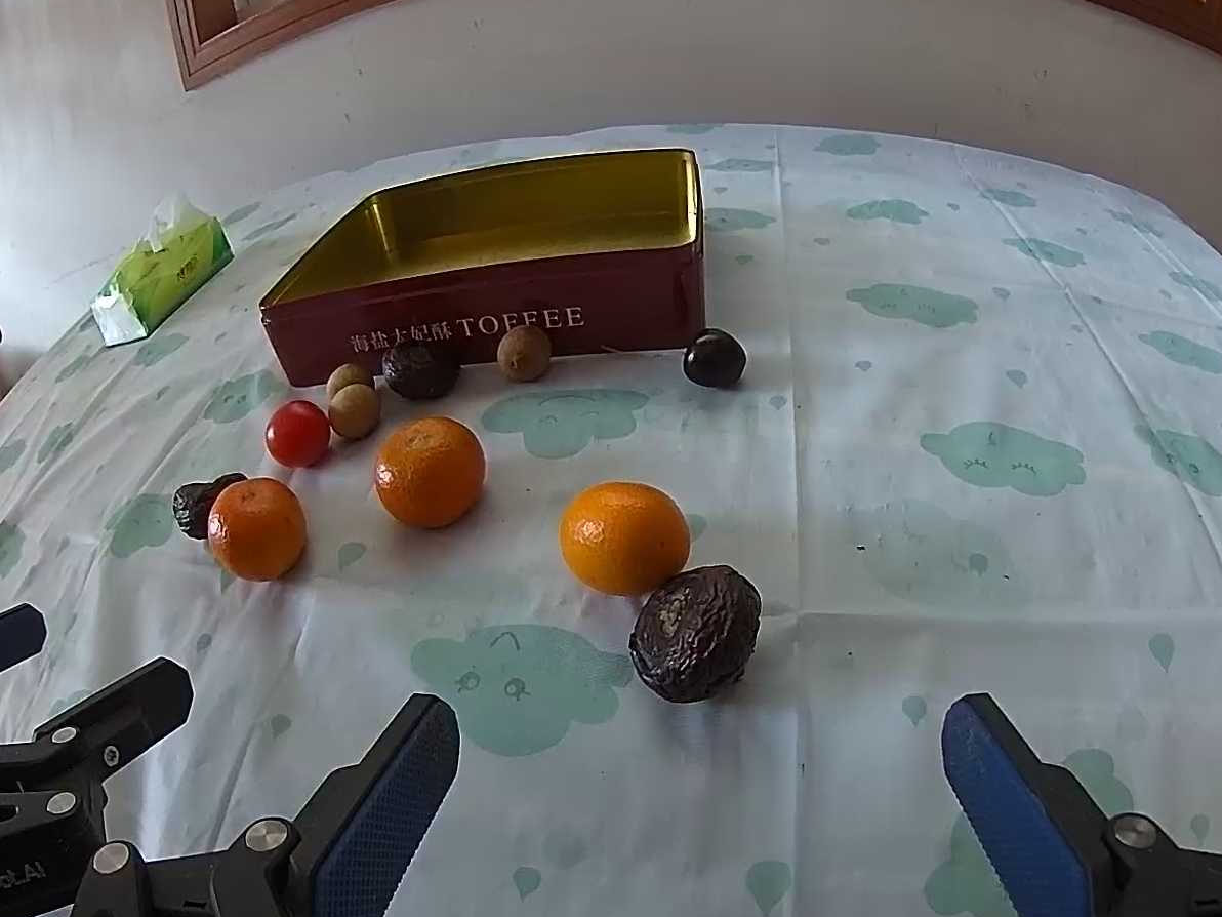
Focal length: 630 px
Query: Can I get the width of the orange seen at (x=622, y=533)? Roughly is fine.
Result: 39 millimetres.
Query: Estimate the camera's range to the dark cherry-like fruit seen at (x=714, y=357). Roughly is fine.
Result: 255 millimetres.
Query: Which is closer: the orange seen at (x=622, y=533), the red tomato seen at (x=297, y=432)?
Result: The orange.
